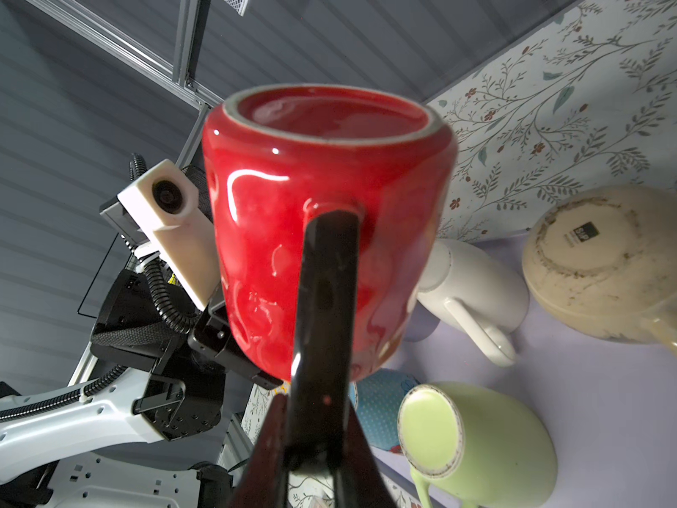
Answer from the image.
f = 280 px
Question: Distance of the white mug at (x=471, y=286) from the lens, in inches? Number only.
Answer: 10.4

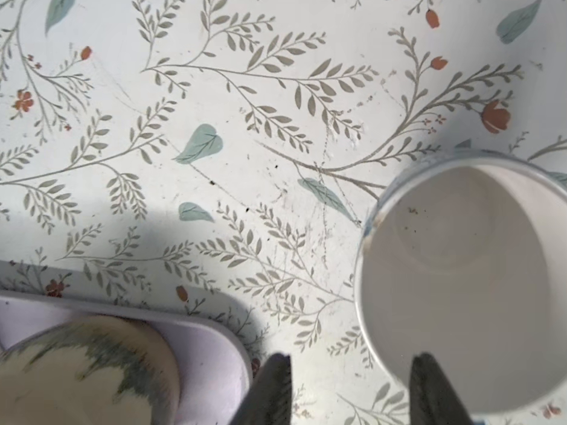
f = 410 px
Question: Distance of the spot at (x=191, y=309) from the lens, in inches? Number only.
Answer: 10.9

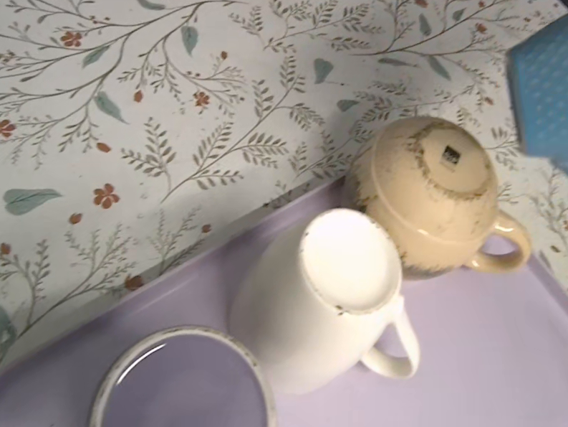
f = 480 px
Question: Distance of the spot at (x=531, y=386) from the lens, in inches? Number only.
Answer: 13.5

